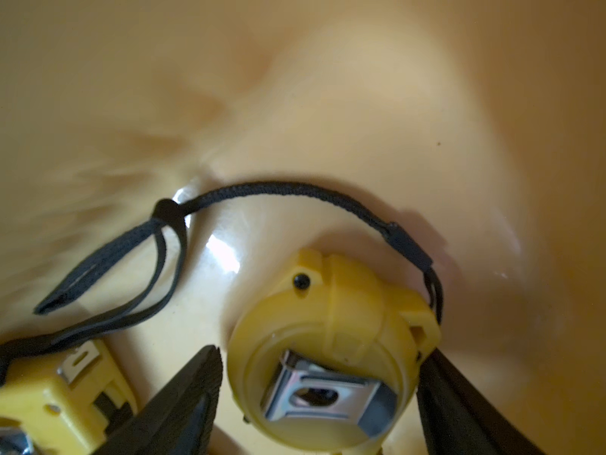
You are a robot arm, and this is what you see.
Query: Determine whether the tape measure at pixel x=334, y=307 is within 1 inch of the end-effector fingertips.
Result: No.
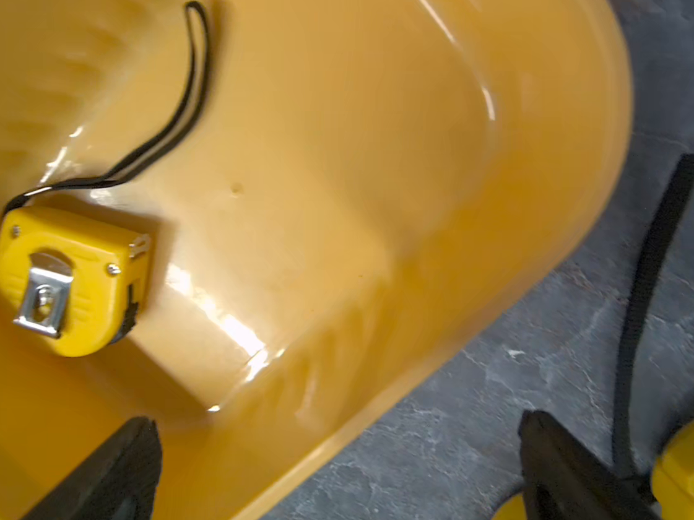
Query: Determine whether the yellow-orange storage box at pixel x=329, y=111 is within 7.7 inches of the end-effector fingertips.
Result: Yes.
